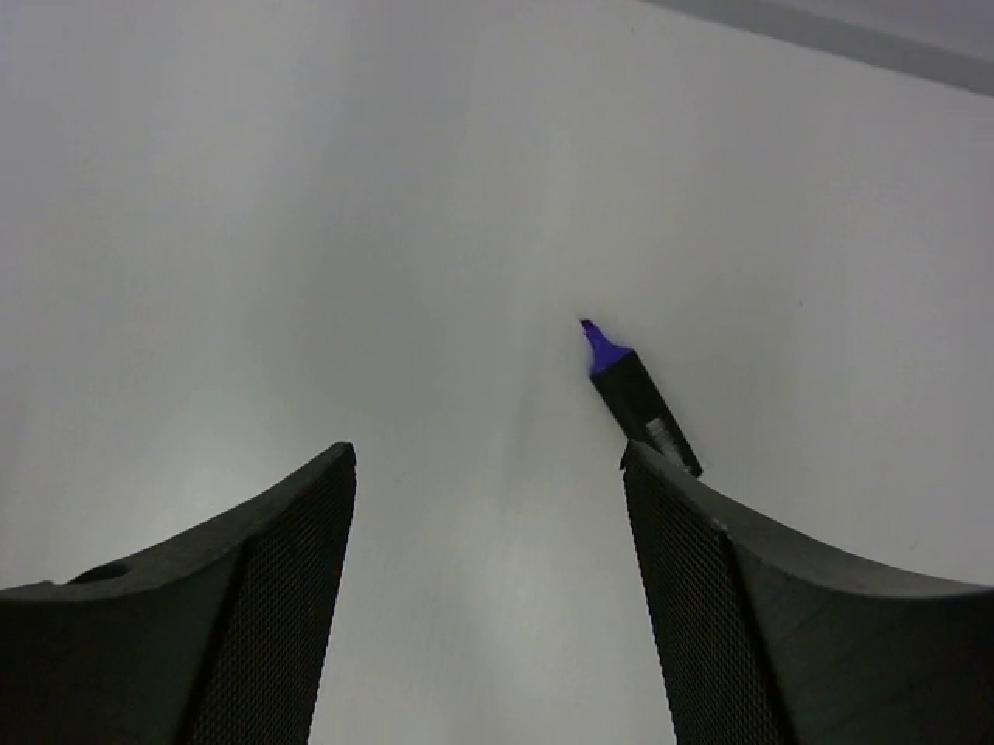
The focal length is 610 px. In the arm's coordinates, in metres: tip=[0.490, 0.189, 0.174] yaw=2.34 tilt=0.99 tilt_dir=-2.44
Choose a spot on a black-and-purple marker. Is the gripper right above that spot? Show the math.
Black-and-purple marker: pixel (637, 396)
Going straight down, the gripper lands at: (456, 455)
Offset right in the image ≈ 0.092 m
Offset up in the image ≈ 0.029 m
Image right, in the arm's axes = (cos(yaw), sin(yaw)) = (cos(2.34), sin(2.34)) = (-0.696, 0.718)
Image up, in the arm's axes = (-sin(yaw), cos(yaw)) = (-0.718, -0.696)
Move = offset right * image right + offset up * image up = 0.092 * (-0.696, 0.718) + 0.029 * (-0.718, -0.696) = (-0.085, 0.046) m
Goal = tip + move = (0.490, 0.189) + (-0.085, 0.046) = (0.405, 0.235) m
Distance to move = sqrt((-0.085)^2 + 0.046^2) = 0.097 m
Lined up (within 0.02 m)? 0.097 >= 0.02, so no
